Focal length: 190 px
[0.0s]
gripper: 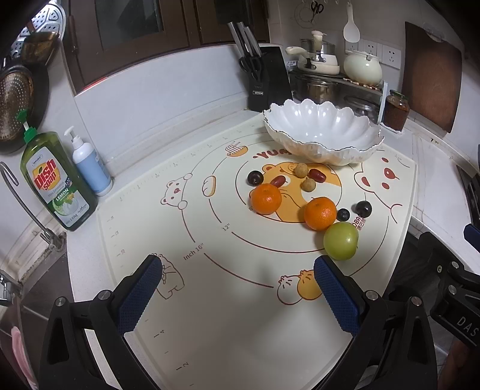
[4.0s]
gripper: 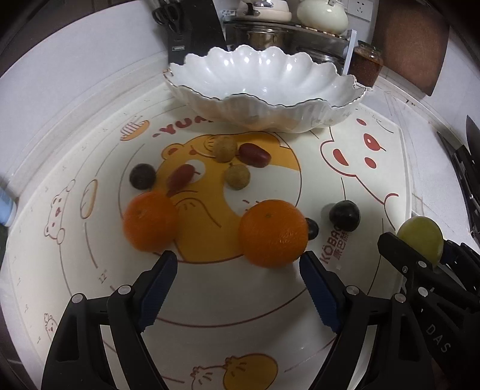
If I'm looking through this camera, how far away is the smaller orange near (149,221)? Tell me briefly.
Roughly 0.116 m.
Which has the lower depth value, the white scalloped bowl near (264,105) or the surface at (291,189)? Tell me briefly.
I'd say the white scalloped bowl near (264,105).
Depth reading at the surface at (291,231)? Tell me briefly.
About 0.112 m from the camera.
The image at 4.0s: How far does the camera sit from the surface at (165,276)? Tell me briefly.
It's roughly 0.087 m from the lens.
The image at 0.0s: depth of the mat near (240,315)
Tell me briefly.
The camera is 0.182 m from the mat near (240,315).
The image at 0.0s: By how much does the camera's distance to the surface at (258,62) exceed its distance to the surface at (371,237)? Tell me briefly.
The surface at (258,62) is 0.202 m farther back.
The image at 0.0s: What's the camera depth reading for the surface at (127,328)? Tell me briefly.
Maybe 0.058 m.
